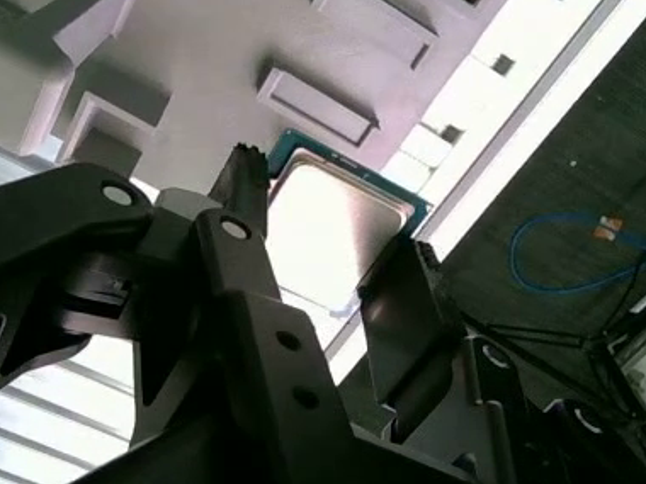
### By what amount is the spot at pixel (x=68, y=371) deeper than the spot at pixel (x=7, y=252)?
A. 59 centimetres B. 33 centimetres
B

### Give the depth of the spot at pixel (x=454, y=197) relative to the camera.
A. 66 centimetres B. 36 centimetres C. 122 centimetres D. 225 centimetres
B

### Tell me the distance from the viewpoint to the spot at pixel (x=150, y=416).
A. 6 centimetres B. 4 centimetres C. 10 centimetres
C

### Depth to the spot at pixel (x=481, y=41), please.
A. 32 centimetres B. 22 centimetres
A

### How far off is the spot at pixel (x=150, y=416) from the spot at pixel (x=376, y=286)?
A. 7 centimetres B. 12 centimetres
A

